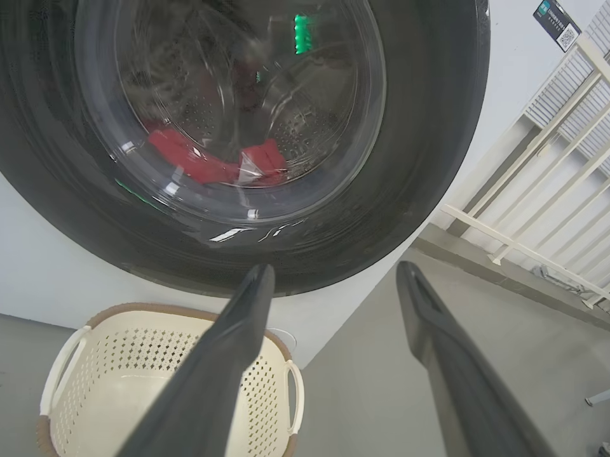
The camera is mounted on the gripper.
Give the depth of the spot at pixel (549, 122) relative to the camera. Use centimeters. 129.4
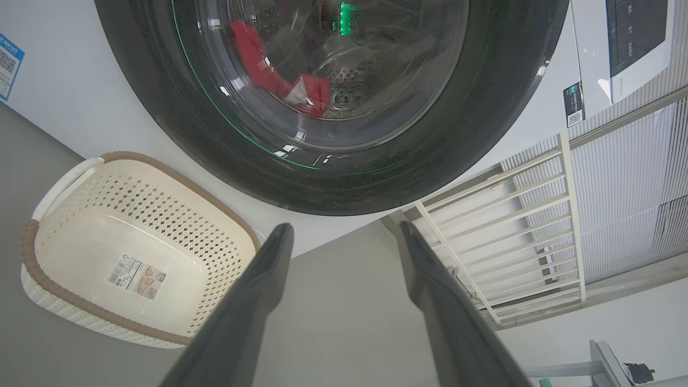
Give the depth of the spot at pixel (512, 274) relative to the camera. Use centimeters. 208.2
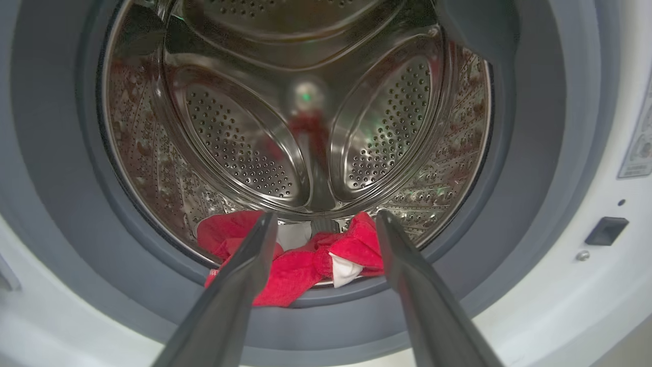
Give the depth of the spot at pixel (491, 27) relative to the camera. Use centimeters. 13.3
